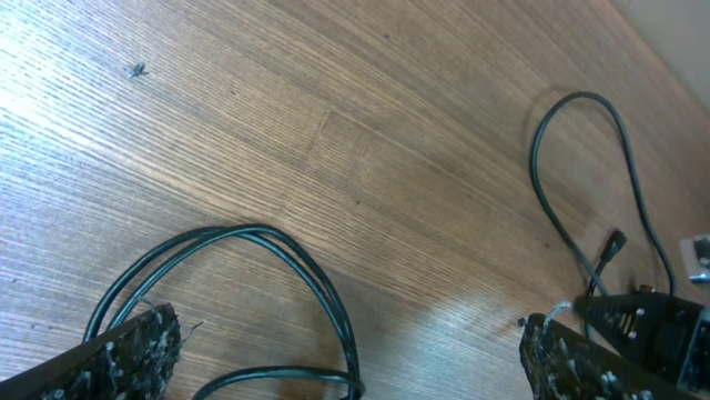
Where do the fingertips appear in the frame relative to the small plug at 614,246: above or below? below
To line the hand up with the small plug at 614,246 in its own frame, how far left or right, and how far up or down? right: 285 mm and down: 145 mm
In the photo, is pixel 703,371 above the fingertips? no
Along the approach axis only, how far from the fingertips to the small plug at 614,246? 261 mm
